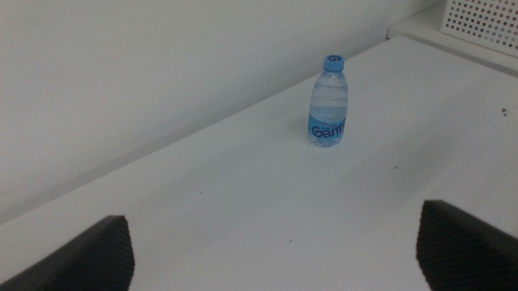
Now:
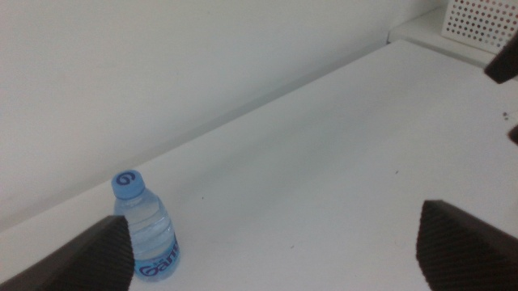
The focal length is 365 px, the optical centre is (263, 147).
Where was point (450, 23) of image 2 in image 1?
[449, 20]
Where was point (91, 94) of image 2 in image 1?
[88, 87]
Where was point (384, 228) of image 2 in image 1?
[383, 223]
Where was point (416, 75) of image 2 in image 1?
[415, 71]
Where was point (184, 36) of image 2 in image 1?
[182, 30]
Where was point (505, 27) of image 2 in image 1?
[504, 23]
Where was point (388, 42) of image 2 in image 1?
[387, 38]
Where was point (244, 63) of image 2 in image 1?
[242, 57]
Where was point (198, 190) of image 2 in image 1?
[196, 185]
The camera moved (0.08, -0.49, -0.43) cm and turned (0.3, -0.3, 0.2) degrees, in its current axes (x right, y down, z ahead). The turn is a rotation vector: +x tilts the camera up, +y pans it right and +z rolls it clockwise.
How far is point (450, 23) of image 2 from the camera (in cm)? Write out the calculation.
Same point in image 1: (449, 20)
Lens distortion: small
Corrected for the turn = (449, 20) rotated by (-0.3, 0.3, -0.2) degrees = (451, 21)
Disparity in y = 21 - 23 = -2 px, too small to triangulate
Depth by eye ≈ 91.3 cm
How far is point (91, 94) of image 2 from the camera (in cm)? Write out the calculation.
Same point in image 1: (88, 87)
Lens distortion: small
Corrected for the turn = (88, 87) rotated by (-0.3, 0.3, -0.2) degrees = (90, 90)
Disparity in y = 90 - 94 = -4 px, too small to triangulate
Depth by eye ≈ 56.4 cm
